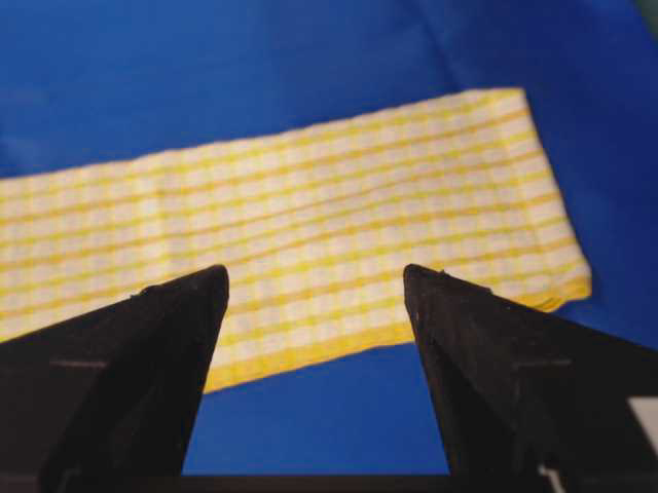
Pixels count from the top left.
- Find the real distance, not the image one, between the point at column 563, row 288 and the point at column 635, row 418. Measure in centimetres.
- Straight line: 27.2 centimetres.
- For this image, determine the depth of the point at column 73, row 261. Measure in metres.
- 0.339 metres from the camera.
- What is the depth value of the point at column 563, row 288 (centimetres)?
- Estimated at 33.3 centimetres.
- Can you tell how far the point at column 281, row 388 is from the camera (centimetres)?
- About 31.9 centimetres from the camera.
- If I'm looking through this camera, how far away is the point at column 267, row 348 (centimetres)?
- It's about 32.4 centimetres away.
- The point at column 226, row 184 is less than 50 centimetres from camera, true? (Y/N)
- Y.
